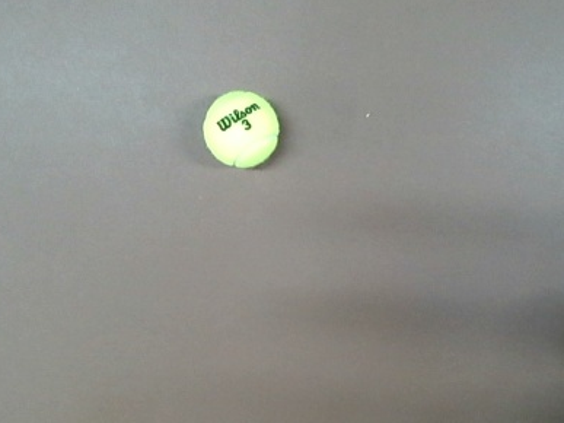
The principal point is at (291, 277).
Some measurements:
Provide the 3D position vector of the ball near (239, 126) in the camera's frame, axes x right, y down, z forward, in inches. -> (-1.8, -5.2, 19.3)
